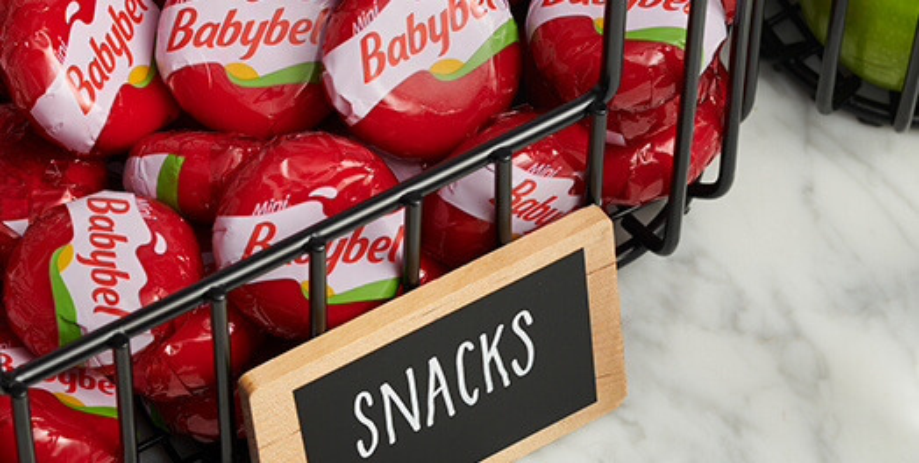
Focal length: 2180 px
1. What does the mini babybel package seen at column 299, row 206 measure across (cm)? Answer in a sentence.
Width-wise, the mini babybel package seen at column 299, row 206 comes in at 4.5 centimetres.
